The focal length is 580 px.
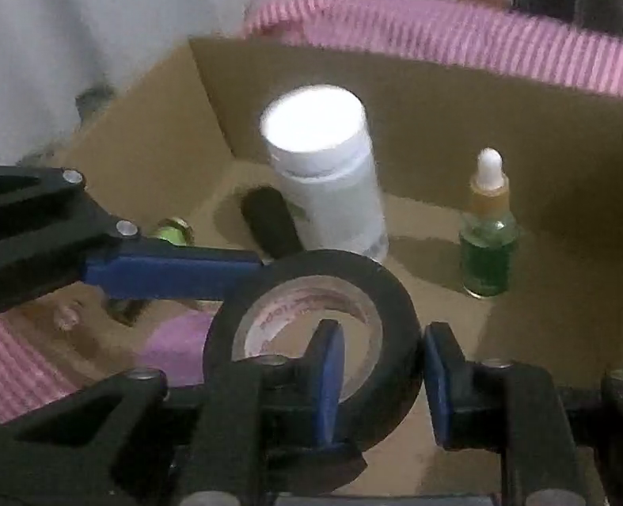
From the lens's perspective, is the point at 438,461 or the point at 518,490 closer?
the point at 518,490

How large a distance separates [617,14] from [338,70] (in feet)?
3.07

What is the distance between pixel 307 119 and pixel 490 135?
0.10m

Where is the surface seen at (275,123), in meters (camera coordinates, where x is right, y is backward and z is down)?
(-0.019, -0.302, -0.066)

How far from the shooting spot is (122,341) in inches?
14.12

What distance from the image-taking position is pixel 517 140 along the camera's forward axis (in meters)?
0.30

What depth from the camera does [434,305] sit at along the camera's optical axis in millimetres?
339

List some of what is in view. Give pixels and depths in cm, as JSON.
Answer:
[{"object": "green dropper bottle", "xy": [491, 241], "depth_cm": 29.7}, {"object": "dark cylinder", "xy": [269, 221], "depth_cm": 39.5}, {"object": "black tape roll", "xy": [309, 270], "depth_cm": 17.1}, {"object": "white bottle", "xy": [320, 169], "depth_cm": 29.2}, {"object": "open cardboard box", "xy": [586, 161], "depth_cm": 28.6}]

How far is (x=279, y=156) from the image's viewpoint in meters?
0.29

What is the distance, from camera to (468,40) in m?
0.45

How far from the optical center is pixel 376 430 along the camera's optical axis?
0.14 metres

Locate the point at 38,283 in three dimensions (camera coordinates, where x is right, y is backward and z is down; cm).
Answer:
(-7.9, -15.9, 1.0)

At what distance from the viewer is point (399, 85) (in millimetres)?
312

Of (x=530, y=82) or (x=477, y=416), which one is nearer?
(x=477, y=416)

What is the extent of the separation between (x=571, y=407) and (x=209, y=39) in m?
0.34

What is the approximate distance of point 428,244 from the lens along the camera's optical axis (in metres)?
0.36

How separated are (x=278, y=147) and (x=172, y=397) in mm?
210

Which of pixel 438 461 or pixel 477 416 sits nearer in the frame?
pixel 477 416
